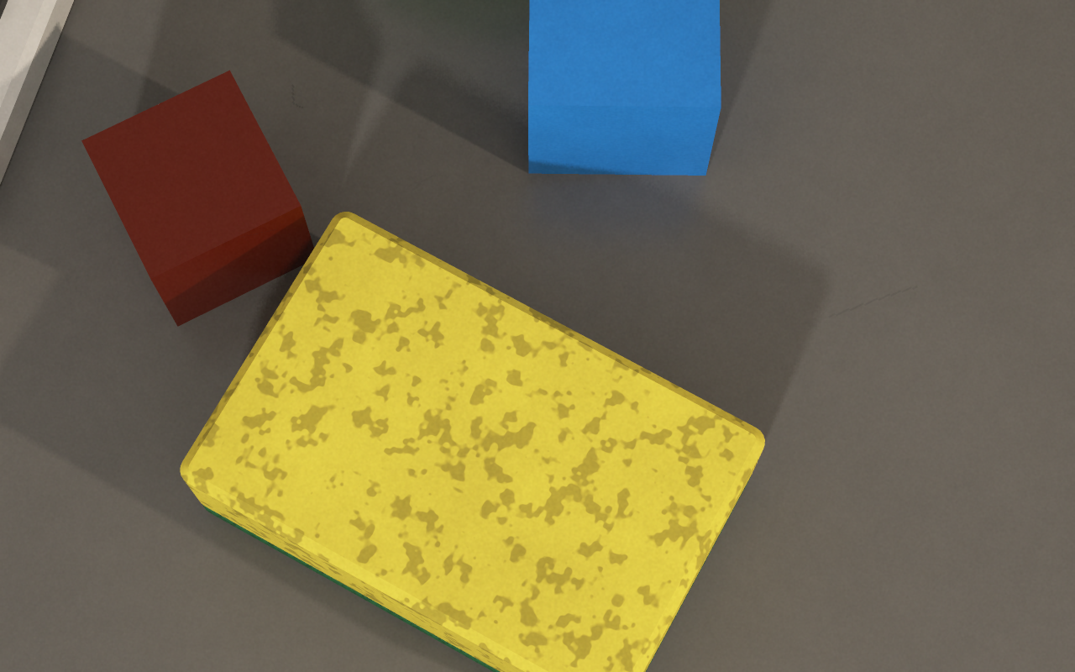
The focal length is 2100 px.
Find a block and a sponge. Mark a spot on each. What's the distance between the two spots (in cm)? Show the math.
Block: at (623, 86), depth ≈ 43.0 cm
Sponge: at (469, 461), depth ≈ 41.5 cm
Difference across the image ≈ 8.2 cm
Depth difference = 43.0 − 41.5 = 1.5 cm
Total distance = √(difference across the image² + depth difference²) = √(8.2² + 1.5²) = 8.3 cm
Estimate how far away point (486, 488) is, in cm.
41.3
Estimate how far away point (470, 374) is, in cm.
42.0
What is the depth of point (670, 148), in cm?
45.1
